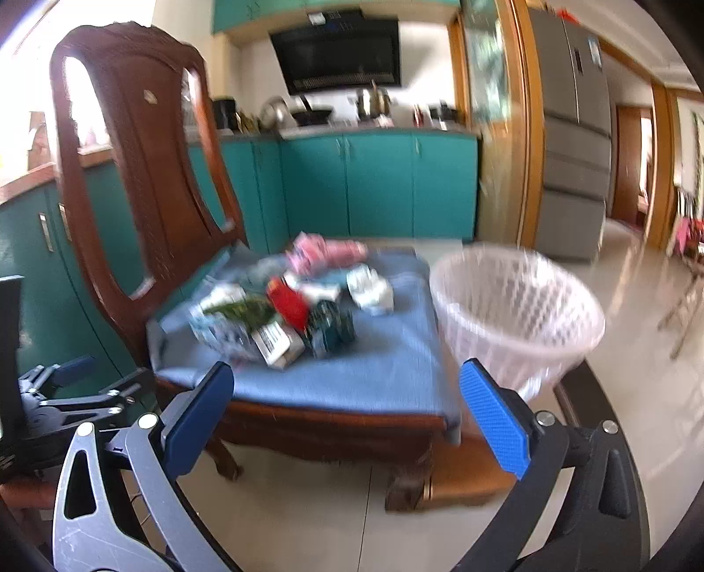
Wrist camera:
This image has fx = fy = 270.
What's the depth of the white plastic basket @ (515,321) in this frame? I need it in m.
It's roughly 0.461 m from the lens.
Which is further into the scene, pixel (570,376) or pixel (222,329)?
The more distant is pixel (570,376).
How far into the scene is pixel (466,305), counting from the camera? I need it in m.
It's 0.453 m away.
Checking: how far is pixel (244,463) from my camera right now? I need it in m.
Looks like 0.549 m.
